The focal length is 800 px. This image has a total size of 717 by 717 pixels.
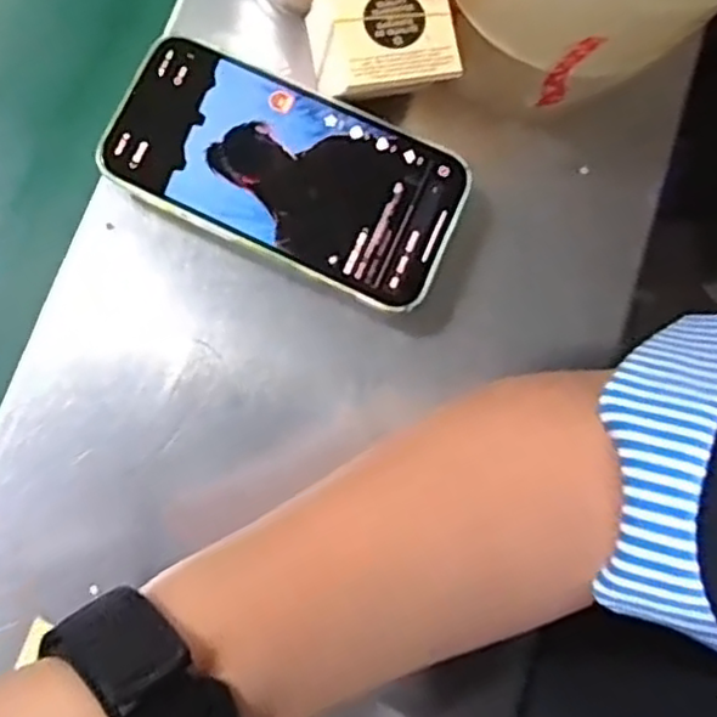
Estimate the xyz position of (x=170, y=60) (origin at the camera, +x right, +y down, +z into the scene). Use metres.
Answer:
(-0.080, -0.129, 0.321)

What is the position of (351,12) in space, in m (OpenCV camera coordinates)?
(-0.002, -0.133, 0.291)

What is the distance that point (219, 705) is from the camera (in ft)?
0.688

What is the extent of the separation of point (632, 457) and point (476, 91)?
0.187 metres

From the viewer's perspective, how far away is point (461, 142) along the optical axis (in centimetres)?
38.5

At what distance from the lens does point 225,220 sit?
1.055 ft

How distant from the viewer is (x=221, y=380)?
0.460 metres

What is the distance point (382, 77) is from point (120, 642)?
0.209 meters

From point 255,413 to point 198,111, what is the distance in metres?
0.198

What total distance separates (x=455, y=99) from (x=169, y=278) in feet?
0.606

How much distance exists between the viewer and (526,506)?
0.270 meters

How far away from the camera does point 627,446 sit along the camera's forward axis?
10.65 inches

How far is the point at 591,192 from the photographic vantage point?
38.5 cm

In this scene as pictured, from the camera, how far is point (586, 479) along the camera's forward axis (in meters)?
0.275

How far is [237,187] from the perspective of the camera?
32.3cm

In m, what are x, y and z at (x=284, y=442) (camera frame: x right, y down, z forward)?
(-0.045, 0.045, 0.472)

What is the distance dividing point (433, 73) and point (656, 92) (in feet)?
0.448
